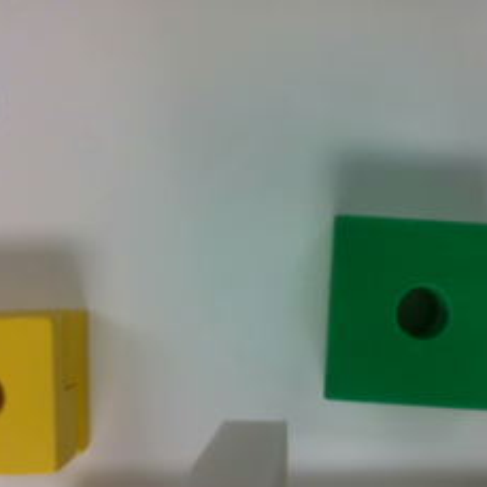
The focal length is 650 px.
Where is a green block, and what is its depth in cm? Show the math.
Pixel: (424, 311)
Endpoints: (418, 403), (428, 222)
Apparent size = √((428 − 418)² + (403 − 222)²) = 181 px
True size ≈ 5.8 cm
Depth = focal length × true size / apparent size = 650 × 5.8 / 181 = 20.8 cm
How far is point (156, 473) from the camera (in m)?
0.237
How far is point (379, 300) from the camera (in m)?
0.208
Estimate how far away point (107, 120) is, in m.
0.237
